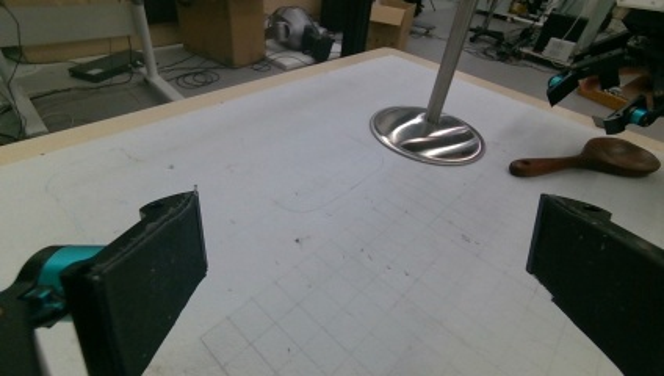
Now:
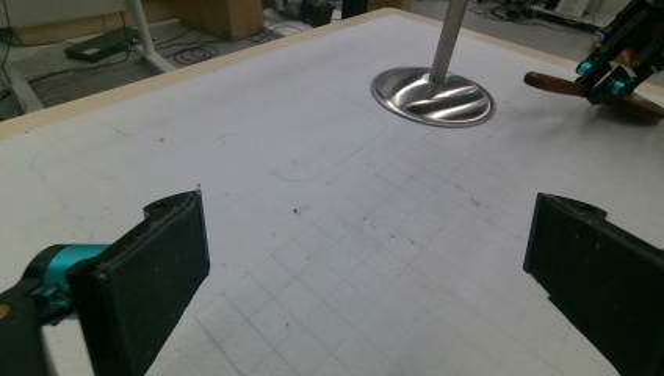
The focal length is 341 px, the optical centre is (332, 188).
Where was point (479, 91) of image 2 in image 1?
[471, 132]
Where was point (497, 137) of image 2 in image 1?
[486, 176]
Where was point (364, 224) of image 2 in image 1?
[361, 255]
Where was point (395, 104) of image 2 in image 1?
[392, 141]
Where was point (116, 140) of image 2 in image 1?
[128, 165]
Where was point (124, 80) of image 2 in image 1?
[125, 101]
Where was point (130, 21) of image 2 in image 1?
[136, 44]
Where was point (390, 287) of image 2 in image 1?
[386, 316]
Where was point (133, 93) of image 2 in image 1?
[145, 120]
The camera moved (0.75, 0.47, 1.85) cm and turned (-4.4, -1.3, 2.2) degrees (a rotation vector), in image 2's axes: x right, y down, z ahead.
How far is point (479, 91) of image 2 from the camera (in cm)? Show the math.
In image 1: (471, 132)
Lens distortion: small
Without the rotation = (471, 132) rotated by (4.4, 1.3, -2.2) degrees = (480, 98)
Parallax in y = 98 - 91 = 7 px, too small to triangulate
Depth by eye ≈ 42.3 cm
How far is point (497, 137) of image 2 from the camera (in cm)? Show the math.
In image 1: (486, 176)
Lens distortion: small
Without the rotation = (486, 176) rotated by (4.4, 1.3, -2.2) degrees = (495, 143)
Parallax in y = 143 - 137 = 6 px, too small to triangulate
Depth by eye ≈ 35.8 cm
